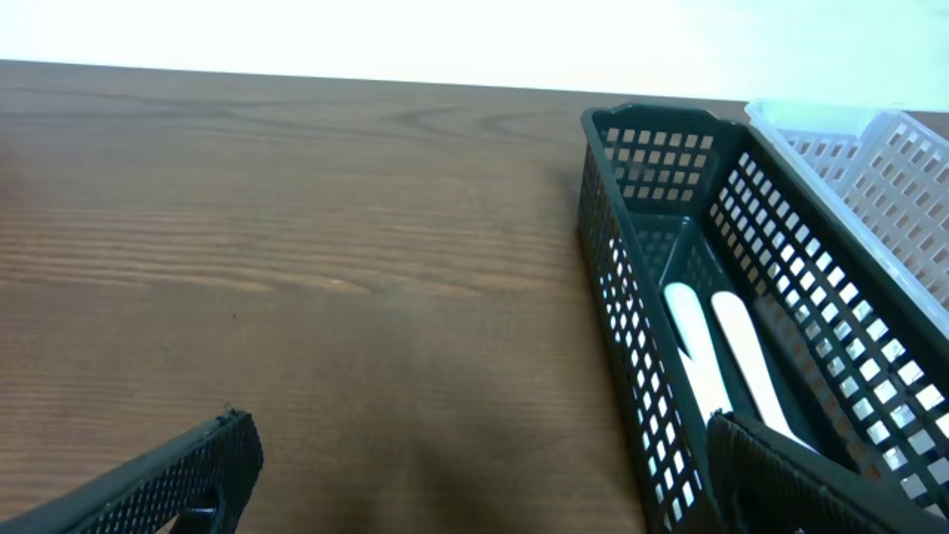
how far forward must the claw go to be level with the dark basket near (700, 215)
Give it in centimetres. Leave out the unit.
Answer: 29.1
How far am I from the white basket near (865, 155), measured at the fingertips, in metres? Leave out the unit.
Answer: 0.441
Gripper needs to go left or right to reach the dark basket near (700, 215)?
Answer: right
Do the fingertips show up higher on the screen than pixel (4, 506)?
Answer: yes
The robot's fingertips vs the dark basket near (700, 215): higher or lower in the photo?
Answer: lower
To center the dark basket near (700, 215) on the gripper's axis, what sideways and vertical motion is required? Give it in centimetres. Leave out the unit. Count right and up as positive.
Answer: 17.9, -5.9
